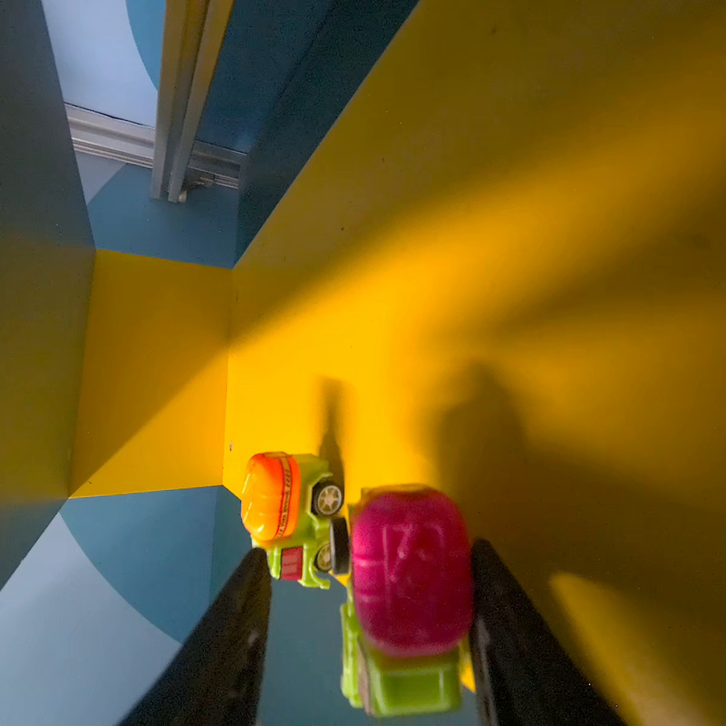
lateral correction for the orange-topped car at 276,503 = left
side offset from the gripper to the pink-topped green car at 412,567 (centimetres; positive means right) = 1.2
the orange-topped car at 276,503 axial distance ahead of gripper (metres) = 0.050
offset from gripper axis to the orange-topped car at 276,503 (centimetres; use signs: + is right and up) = (-3.0, -3.2)
